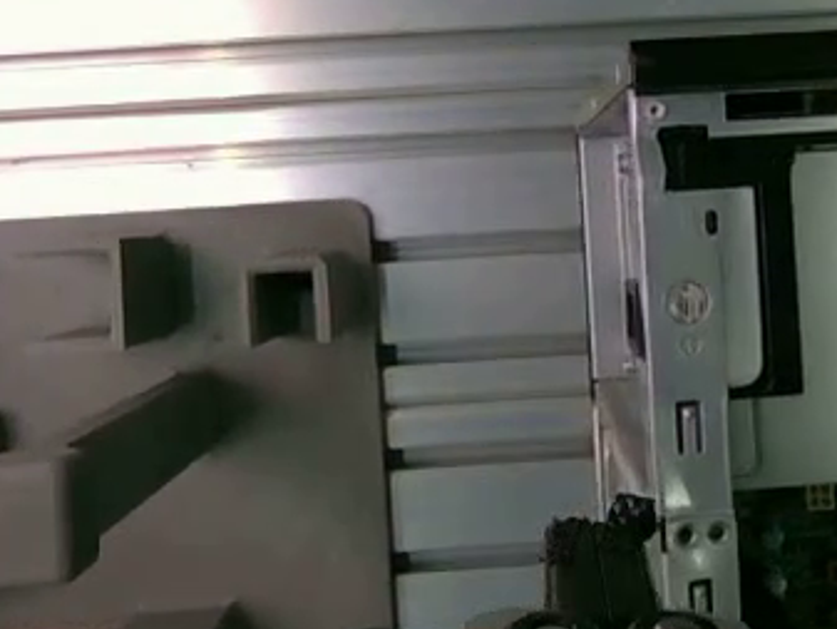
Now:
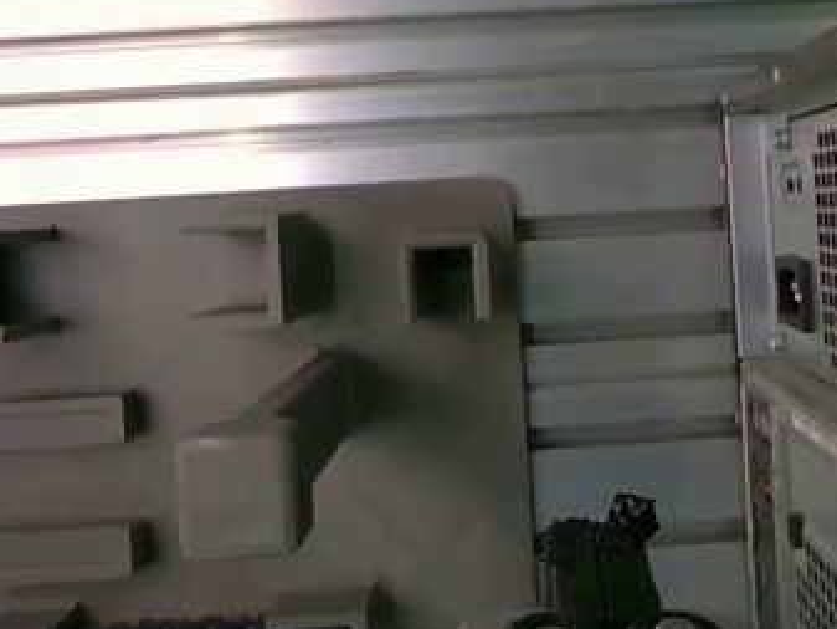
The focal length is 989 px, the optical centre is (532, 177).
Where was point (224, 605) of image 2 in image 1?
[80, 624]
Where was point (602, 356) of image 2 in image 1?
[460, 378]
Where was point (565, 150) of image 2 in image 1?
[423, 173]
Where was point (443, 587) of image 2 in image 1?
[299, 607]
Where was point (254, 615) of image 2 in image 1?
out of view
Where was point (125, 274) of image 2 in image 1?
out of view
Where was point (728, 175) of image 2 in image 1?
[584, 197]
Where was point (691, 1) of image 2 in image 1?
[551, 24]
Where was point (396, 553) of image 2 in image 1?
[252, 572]
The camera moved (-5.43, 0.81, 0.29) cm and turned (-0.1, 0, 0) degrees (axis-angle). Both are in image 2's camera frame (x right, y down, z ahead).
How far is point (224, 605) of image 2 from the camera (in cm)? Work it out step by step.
Match in image 1: (80, 624)
Lens distortion: small
Without the rotation = (80, 624) rotated by (0.1, 0, 0) degrees = (80, 622)
Parallax in x = 80 − 224 = -144 px
Pixels from centre = 80 − 532 = -452 px
Depth = (focal length × move right − pixels from centre × move ahead) / parallax = (989 × (-5.43) − (-452) × 0.29) / (-144) = (-5370.27 − (-131.08)) / (-144) = -5239.19 / (-144) = 36.4 cm
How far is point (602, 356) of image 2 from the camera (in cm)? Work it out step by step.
Match in image 1: (460, 378)
Lens distortion: small
Without the rotation = (460, 378) rotated by (0.1, 0, 0) degrees = (460, 376)
Parallax in x = 460 − 602 = -142 px
Pixels from centre = 460 − 532 = -72 px
Depth = (focal length × move right − pixels from centre × move ahead) / parallax = (989 × (-5.43) − (-72) × 0.29) / (-142) = (-5370.27 − (-20.88)) / (-142) = -5349.39 / (-142) = 37.7 cm
